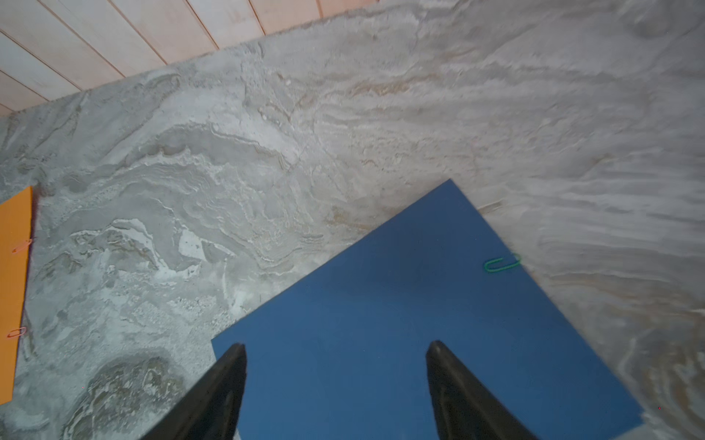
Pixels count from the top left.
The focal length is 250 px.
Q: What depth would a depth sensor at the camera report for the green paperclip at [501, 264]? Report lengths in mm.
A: 159 mm
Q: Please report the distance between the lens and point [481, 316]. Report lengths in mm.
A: 153 mm
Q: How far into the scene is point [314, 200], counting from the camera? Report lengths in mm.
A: 206 mm
